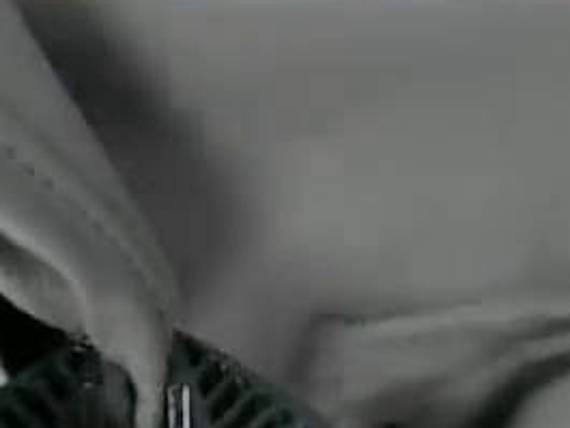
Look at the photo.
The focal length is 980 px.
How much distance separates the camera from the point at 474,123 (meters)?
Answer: ~0.177 m
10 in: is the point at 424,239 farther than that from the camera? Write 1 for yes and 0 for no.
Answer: 0
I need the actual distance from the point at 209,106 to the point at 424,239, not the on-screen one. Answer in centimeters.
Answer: ~4.5 cm
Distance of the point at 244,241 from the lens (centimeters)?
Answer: ~17.5 cm
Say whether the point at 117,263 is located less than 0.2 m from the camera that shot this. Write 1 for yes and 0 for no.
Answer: 1
